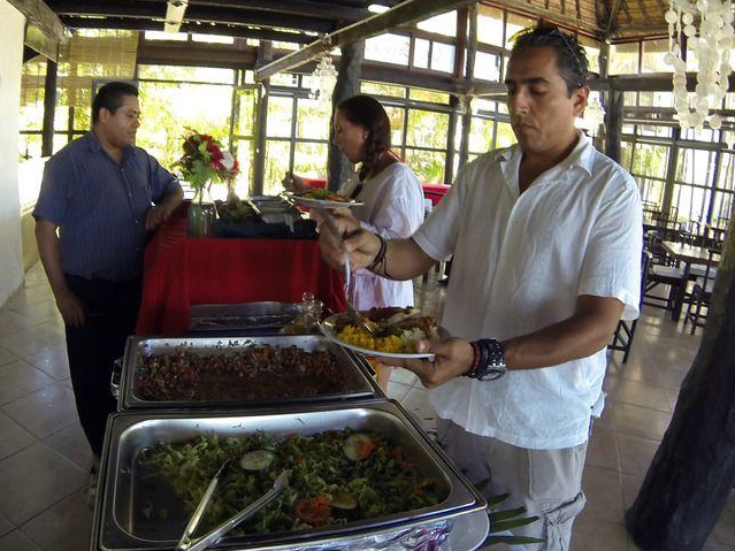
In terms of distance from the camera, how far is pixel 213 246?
2.15 metres

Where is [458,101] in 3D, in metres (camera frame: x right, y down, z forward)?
(1.56, -3.02, 10.70)

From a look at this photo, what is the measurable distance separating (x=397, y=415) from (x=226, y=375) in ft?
1.69

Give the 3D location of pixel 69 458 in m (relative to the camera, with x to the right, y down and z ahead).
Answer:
(-1.34, 0.82, 2.66)

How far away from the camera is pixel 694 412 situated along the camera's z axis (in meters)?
2.48

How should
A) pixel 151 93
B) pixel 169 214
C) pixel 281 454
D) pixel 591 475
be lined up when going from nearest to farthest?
pixel 281 454, pixel 169 214, pixel 591 475, pixel 151 93

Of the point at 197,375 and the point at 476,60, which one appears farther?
the point at 476,60

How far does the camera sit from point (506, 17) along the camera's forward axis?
37.4ft

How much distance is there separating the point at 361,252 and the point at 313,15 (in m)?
3.39

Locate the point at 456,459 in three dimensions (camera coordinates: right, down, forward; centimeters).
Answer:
(22, 46, 155)

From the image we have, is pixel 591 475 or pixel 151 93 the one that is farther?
pixel 151 93

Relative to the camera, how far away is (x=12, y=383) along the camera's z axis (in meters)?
3.33

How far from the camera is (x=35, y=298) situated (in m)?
4.91

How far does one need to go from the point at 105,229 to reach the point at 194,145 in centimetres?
53

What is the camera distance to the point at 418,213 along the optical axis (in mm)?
2623

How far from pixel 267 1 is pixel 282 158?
5453 millimetres

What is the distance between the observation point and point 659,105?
11.3m

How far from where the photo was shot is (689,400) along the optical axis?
8.22 ft

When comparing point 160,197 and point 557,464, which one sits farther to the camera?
point 160,197

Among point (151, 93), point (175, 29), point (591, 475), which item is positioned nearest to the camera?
point (591, 475)

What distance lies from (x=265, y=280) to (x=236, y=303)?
137mm

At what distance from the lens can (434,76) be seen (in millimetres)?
10273

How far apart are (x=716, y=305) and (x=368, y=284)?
4.47 feet
